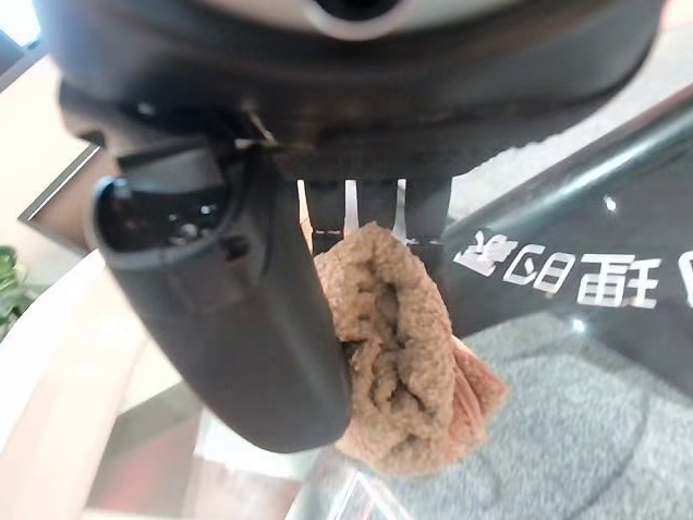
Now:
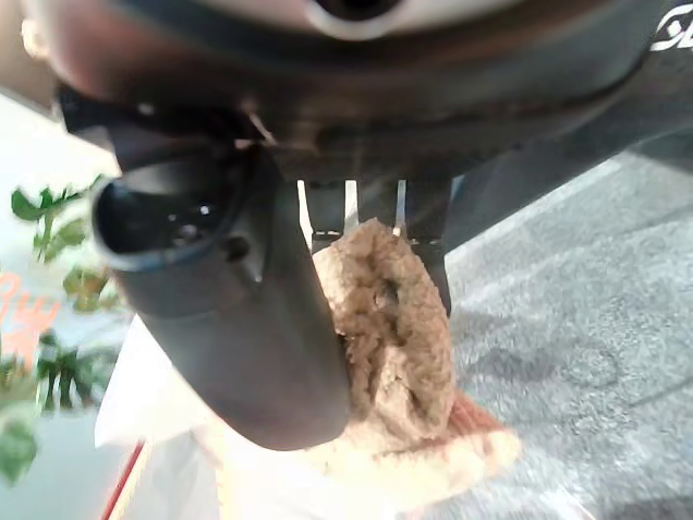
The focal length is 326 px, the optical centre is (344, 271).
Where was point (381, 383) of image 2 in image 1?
moved
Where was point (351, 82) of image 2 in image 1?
on the gripper
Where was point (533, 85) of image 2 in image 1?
on the gripper
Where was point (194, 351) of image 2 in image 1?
on the gripper
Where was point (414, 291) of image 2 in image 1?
moved
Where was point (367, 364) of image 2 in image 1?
moved
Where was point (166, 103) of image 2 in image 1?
on the gripper
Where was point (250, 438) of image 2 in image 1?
on the gripper
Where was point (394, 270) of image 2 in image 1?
moved
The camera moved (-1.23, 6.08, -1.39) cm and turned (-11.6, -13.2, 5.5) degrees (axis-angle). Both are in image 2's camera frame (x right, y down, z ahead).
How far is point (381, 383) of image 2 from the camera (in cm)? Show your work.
In image 1: it moved, so can't triangulate
Depth ≈ 8.2 cm
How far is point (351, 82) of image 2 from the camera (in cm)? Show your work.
In image 1: it moves with the camera, so can't triangulate
Depth ≈ 4.9 cm
